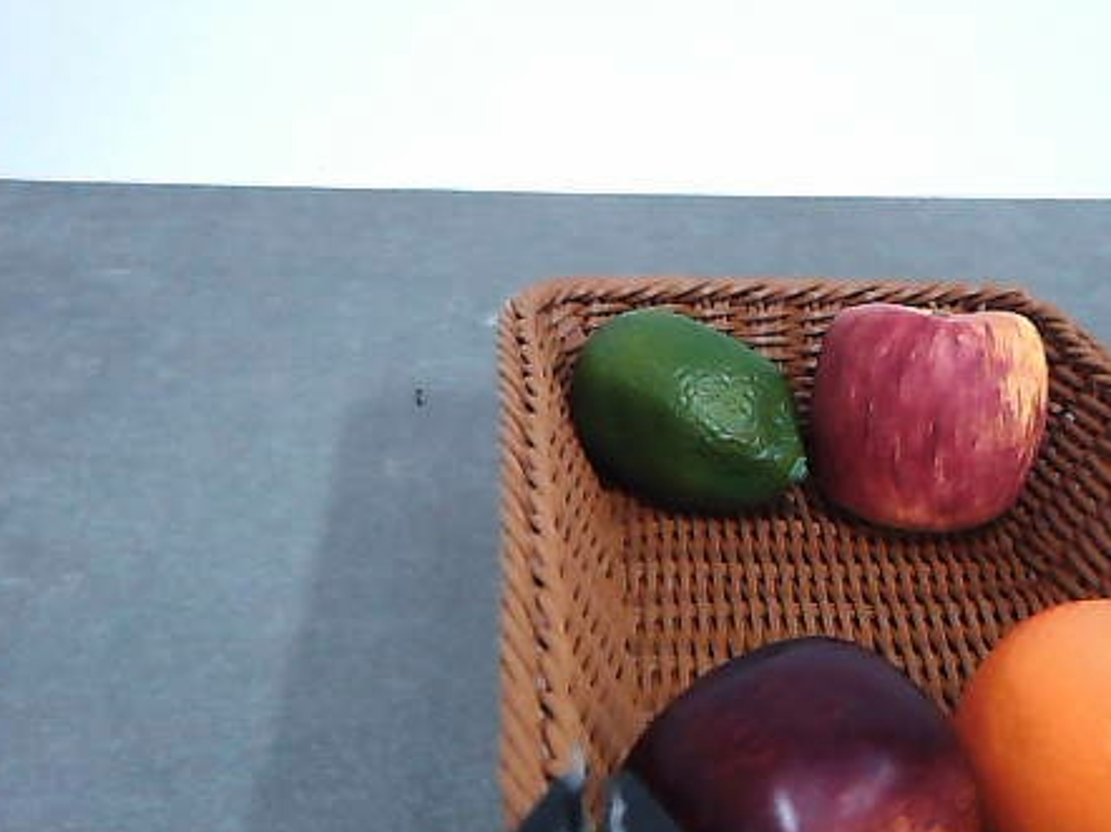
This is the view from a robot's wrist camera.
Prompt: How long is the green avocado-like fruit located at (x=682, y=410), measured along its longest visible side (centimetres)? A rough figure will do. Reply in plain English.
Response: End to end, the green avocado-like fruit located at (x=682, y=410) spans about 8 centimeters.

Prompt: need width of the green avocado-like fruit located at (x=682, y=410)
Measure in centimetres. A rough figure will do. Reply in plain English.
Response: In reality, the green avocado-like fruit located at (x=682, y=410) is 6 centimeters wide.

